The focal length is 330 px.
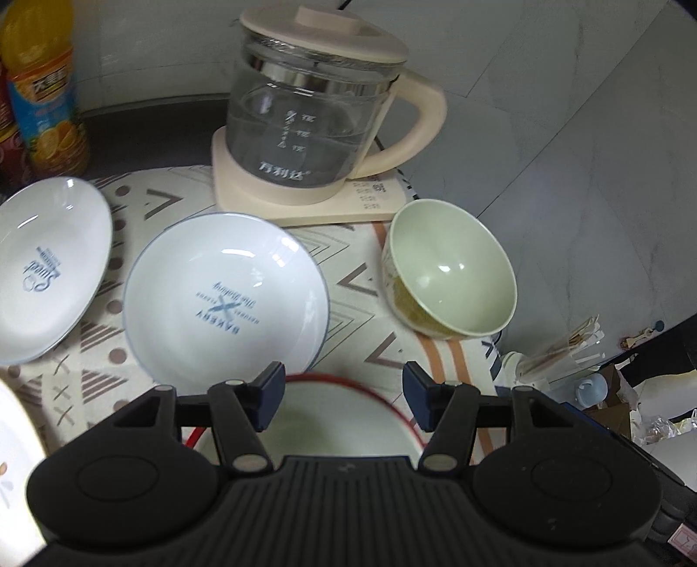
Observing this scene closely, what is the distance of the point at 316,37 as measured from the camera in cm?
17.7

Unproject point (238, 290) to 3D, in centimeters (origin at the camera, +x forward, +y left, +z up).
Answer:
(27.3, 9.3, 0.0)

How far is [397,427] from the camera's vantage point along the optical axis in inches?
7.13

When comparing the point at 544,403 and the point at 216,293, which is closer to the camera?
the point at 544,403

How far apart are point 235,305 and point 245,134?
0.146 meters

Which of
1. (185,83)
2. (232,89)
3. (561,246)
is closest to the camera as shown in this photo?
(232,89)

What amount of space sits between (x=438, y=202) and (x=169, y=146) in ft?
1.020

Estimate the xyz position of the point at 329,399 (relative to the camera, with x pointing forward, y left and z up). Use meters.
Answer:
(0.182, 0.009, -0.063)

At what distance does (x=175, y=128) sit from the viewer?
319mm

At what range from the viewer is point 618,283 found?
569 millimetres

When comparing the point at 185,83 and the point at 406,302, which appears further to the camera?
the point at 185,83

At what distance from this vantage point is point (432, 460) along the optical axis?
0.200 feet

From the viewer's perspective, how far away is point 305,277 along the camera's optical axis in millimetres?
278

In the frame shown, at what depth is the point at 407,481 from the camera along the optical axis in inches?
2.12

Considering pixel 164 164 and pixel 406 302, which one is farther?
pixel 164 164

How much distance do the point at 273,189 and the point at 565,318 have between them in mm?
810

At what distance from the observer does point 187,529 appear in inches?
1.52

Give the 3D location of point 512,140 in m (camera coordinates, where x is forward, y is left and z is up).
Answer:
(0.623, -0.389, 0.348)

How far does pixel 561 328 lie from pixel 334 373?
76.3cm

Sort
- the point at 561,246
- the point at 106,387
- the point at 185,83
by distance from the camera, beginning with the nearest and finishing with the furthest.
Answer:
the point at 106,387 < the point at 185,83 < the point at 561,246

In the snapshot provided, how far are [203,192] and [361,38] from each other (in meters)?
0.216

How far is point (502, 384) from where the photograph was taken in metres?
0.324

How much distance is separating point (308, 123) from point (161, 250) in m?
0.158
